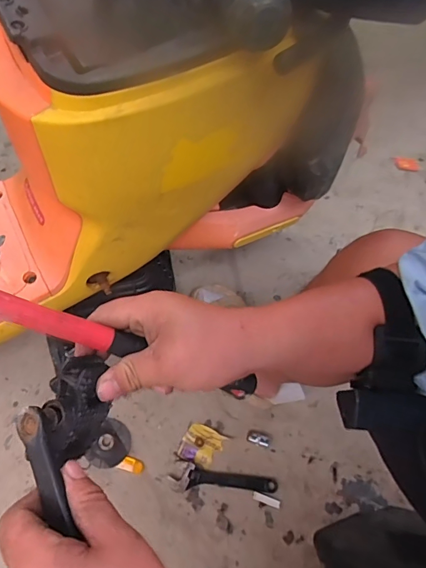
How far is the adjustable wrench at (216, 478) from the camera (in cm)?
76.7
